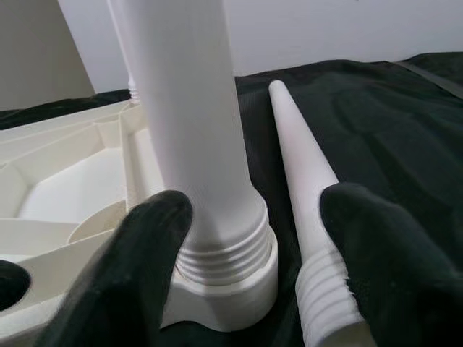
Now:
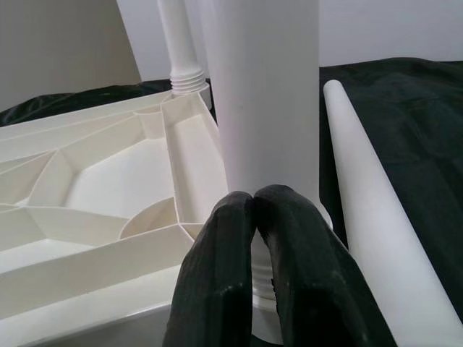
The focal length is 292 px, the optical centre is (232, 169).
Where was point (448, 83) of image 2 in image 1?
[371, 77]
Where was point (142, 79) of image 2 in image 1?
[95, 91]
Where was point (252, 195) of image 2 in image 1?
moved
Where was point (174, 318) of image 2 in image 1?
on the gripper
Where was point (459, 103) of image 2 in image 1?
[378, 92]
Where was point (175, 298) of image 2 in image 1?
on the gripper
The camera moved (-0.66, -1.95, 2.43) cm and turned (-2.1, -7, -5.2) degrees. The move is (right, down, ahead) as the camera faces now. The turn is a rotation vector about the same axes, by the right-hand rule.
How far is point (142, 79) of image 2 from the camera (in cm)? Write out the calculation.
Match in image 1: (95, 91)
Lens distortion: small
Without the rotation = (95, 91) rotated by (2.1, 7, 5.2) degrees = (143, 73)
Shift in y = 73 − 79 = -6 px, too small to triangulate
Depth ≈ 54.2 cm
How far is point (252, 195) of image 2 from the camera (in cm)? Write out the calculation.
Match in image 1: it moved, so can't triangulate
Depth ≈ 11.1 cm
